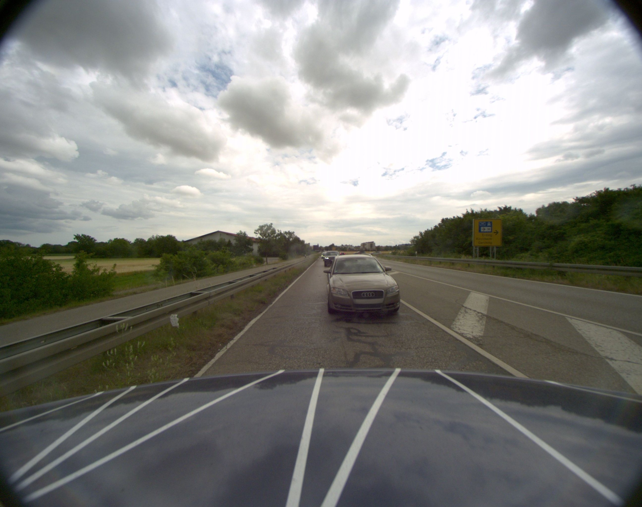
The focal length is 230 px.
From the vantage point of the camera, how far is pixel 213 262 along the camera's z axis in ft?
68.3

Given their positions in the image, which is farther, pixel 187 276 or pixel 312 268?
pixel 312 268

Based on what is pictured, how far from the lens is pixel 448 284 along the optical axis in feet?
34.1

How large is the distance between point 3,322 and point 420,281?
14.9 metres

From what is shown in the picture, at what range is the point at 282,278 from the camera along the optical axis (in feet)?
42.6

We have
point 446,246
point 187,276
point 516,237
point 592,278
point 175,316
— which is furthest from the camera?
point 446,246

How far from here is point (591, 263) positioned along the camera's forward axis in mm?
15360

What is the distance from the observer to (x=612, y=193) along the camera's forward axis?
18634mm

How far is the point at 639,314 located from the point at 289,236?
66714mm

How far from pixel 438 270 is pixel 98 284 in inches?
761

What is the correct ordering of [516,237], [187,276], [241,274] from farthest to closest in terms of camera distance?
[516,237], [241,274], [187,276]

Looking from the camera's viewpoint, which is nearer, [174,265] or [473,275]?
[473,275]

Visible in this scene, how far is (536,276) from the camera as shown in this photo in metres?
10.3

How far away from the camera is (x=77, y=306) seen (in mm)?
8178

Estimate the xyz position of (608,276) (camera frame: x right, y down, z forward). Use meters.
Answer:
(9.83, 0.72, 7.75)

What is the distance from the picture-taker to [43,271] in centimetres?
789

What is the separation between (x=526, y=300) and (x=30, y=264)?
15.9m

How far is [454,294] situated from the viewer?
26.3 ft

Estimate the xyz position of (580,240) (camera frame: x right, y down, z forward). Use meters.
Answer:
(18.87, -1.10, 16.49)

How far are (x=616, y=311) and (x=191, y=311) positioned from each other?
31.7 feet

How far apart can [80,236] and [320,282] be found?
9750cm

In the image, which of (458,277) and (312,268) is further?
(312,268)

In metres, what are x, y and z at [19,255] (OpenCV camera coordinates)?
(-9.79, -0.02, 7.28)
